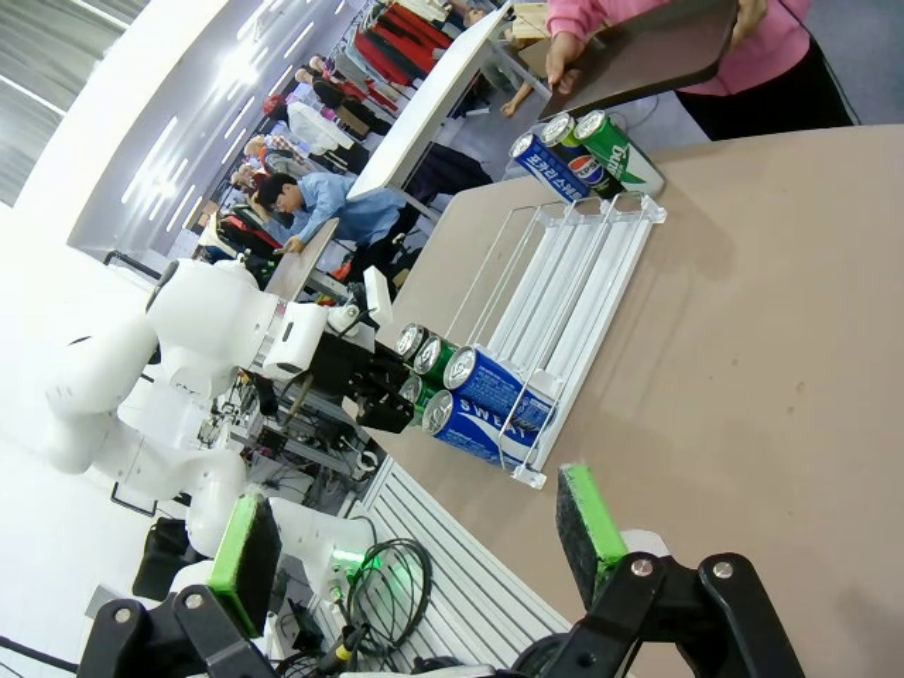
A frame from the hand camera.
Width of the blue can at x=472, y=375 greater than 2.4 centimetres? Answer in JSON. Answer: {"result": true}
